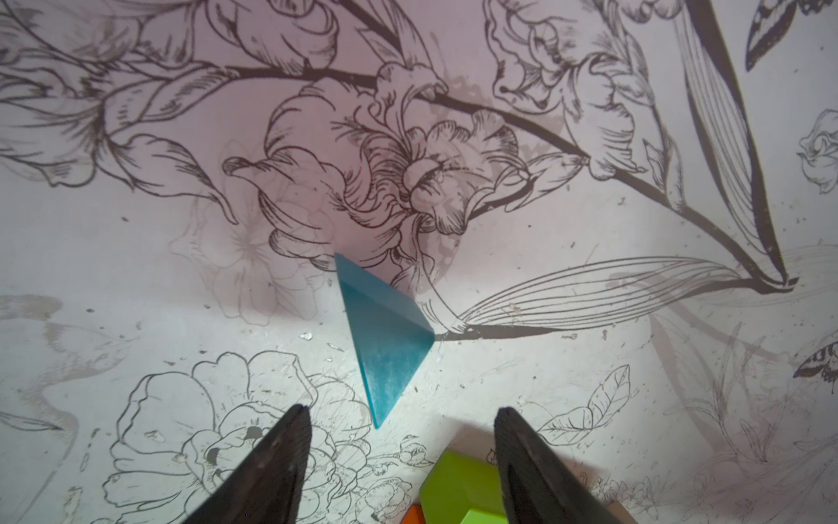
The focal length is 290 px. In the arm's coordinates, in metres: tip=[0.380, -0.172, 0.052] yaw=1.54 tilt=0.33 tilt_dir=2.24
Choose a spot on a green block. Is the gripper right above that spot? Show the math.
Green block: at (461, 495)
Where the gripper would land: (398, 399)
Error right in the picture ≈ 0.032 m
Error up in the picture ≈ -0.063 m
Picture right, in the arm's axes = (cos(yaw), sin(yaw)) = (cos(1.54), sin(1.54)) = (0.031, 1.000)
Picture up, in the arm's axes = (-sin(yaw), cos(yaw)) = (-1.000, 0.031)
Move = error right × picture right + error up × picture up = 0.032 × (0.031, 1.000) + (-0.063) × (-1.000, 0.031) = (0.064, 0.030) m
New position = tip + move = (0.380, -0.172) + (0.064, 0.030) = (0.444, -0.142) m
Distance to move = √(0.064² + 0.030²) = 0.071 m
Lined up (within 0.02 m)? 0.071 ≥ 0.02, so no
